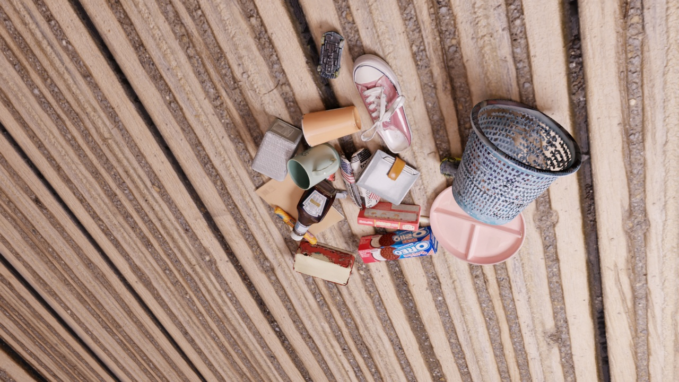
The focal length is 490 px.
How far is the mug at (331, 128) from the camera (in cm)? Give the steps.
Opposite edges: (302, 131), (360, 117)
True span: about 13.6 cm
Apparent span = sqrt((360 - 302)^2 + (131 - 117)^2) = 60 px
Distance from the camera = focal length * true span / apparent span = 490 * 13.6 / 60 = 111.1 cm
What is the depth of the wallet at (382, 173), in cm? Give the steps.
Opposite edges: (366, 164), (408, 192)
True span: about 11.9 cm
Apparent span = sqrt((408 - 366)^2 + (192 - 164)^2) = 50 px
Distance from the camera = focal length * true span / apparent span = 490 * 11.9 / 50 = 116.6 cm
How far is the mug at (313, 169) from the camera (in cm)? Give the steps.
Opposite edges: (291, 178), (338, 153)
True span: about 12.6 cm
Apparent span = sqrt((338 - 291)^2 + (178 - 153)^2) = 53 px
Distance from the camera = focal length * true span / apparent span = 490 * 12.6 / 53 = 116.5 cm
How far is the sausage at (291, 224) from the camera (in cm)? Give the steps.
Opposite edges: (273, 207), (316, 243)
True span: about 15.5 cm
Apparent span = sqrt((316 - 273)^2 + (243 - 207)^2) = 56 px
Distance from the camera = focal length * true span / apparent span = 490 * 15.5 / 56 = 135.6 cm
